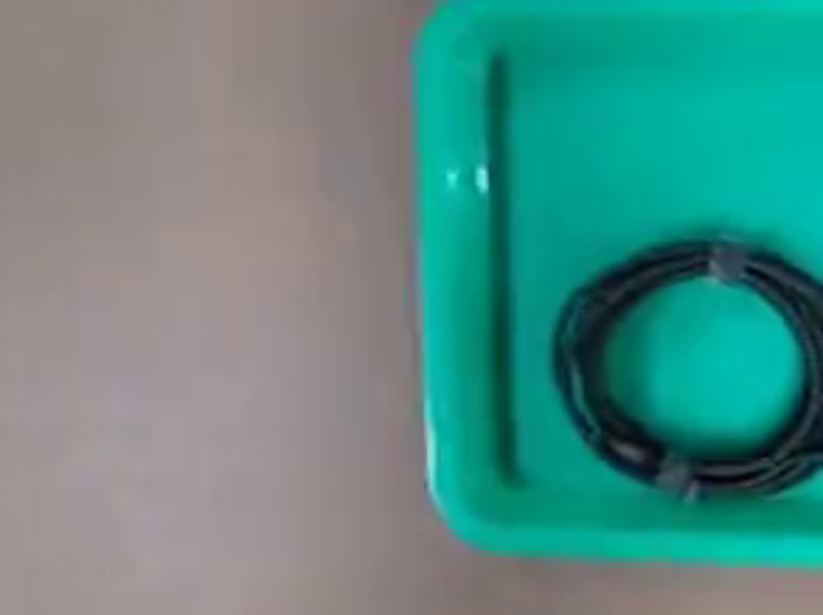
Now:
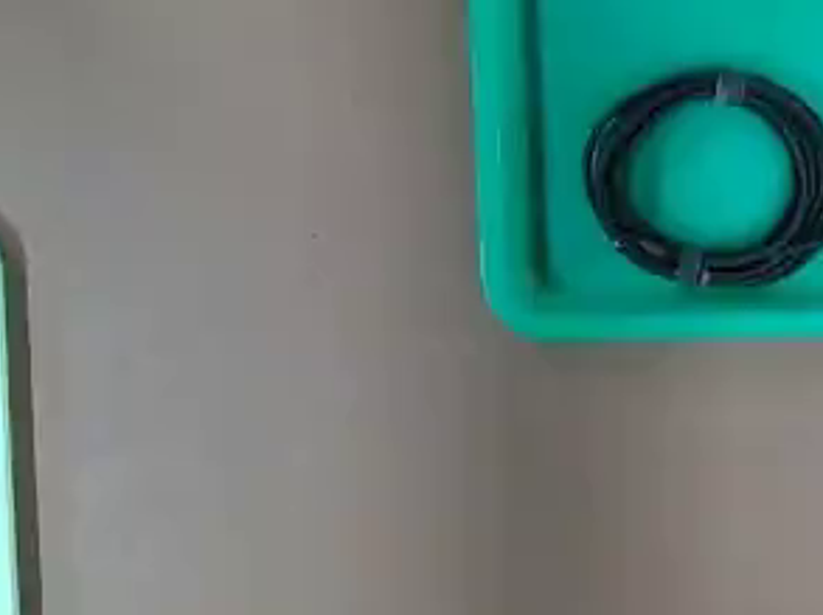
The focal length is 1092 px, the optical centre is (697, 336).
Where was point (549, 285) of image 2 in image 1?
[513, 482]
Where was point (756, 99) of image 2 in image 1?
[759, 278]
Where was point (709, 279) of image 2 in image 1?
[698, 491]
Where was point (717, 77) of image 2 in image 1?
[712, 251]
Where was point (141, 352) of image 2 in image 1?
[63, 531]
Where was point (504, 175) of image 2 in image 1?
[457, 362]
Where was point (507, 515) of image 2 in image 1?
out of view
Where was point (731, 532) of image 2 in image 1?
out of view
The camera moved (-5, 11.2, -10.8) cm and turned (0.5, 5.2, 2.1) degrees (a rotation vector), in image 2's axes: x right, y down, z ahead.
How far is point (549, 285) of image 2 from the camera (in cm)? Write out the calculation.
Same point in image 1: (513, 482)
Lens distortion: small
With the camera's turn undone = (513, 482) rotated by (-0.5, -5.2, -2.1) degrees = (415, 503)
Disparity in y = 503 - 285 = 218 px
Pixels from centre = 503 - 336 = 167 px
Depth = (focal length * move down - pixels from centre * move ahead) / disparity = (1092 * 11.2 - 167 * (-10.8)) / 218 = (12230.4 - (-1803.6)) / 218 = 14034 / 218 = 64.4 cm
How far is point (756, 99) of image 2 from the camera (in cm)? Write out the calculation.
Same point in image 1: (759, 278)
Lens distortion: small
With the camera's turn undone = (759, 278) rotated by (-0.5, -5.2, -2.1) degrees = (658, 287)
Disparity in y = 287 - 99 = 188 px
Pixels from centre = 287 - 336 = -49 px
Depth = (focal length * move down - pixels from centre * move ahead) / disparity = (1092 * 11.2 - (-49) * (-10.8)) / 188 = (12230.4 - 529.2) / 188 = 11701.2 / 188 = 62.2 cm
